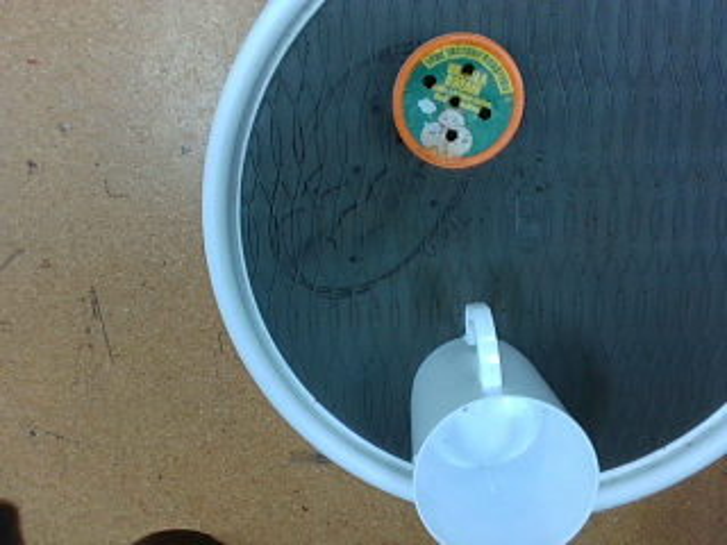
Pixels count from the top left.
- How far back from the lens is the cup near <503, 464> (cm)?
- approximately 34.1 cm
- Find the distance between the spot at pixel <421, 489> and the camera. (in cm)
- approximately 28.4 cm
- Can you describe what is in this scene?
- A round, dark, textured surface with a pale raised rim stands over a speckled tan floor. On it are a white mug, tipped so its open mouth faces the camera, and a small round item with an orange edge and a green printed top with several holes in it. Faint dark scuff marks and a shoe-like print show on the surface.
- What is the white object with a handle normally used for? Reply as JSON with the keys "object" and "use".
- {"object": "white mug", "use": "holding drinks"}
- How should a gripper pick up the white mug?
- Grip it by the handle or gently pinch its wall at the rim, and lift it slowly.
